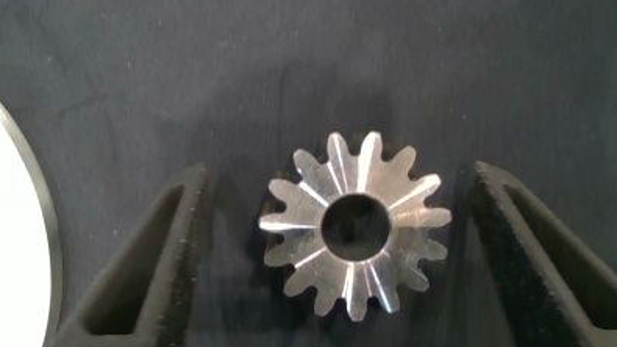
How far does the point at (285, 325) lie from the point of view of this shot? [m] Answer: 0.136 m.
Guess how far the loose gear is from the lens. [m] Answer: 0.123 m.
